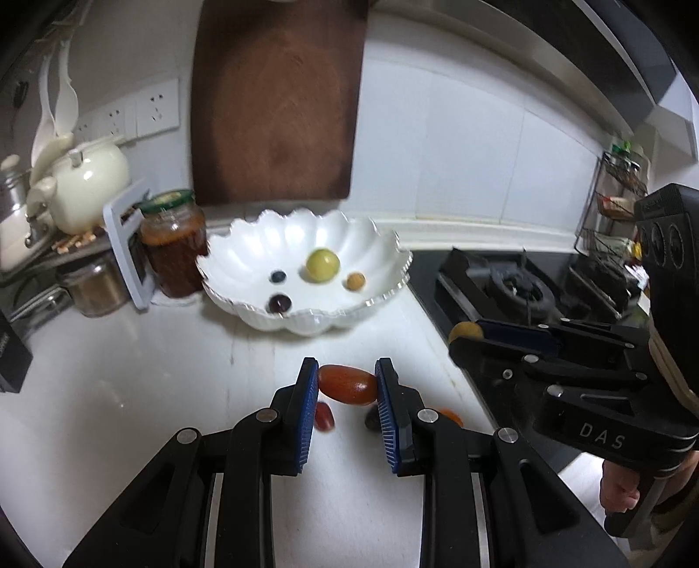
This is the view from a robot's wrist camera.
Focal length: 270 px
Q: How far is the white counter at x=131, y=393 from point x=542, y=364?
A: 35.7 centimetres
Q: How far is the dark grape at x=280, y=303 from the oblong red tomato at x=347, y=386?
A: 22.0 centimetres
Q: How far is the yellow-green ball at x=322, y=265 from the wooden board at x=280, y=101?
A: 26.6 centimetres
Q: How far is point x=322, y=216 from the blueberry at x=278, y=276?
A: 15.4 centimetres
Q: How far is the small red fruit at x=324, y=416 from the scalloped white bowl at x=385, y=254?
A: 26.0 centimetres
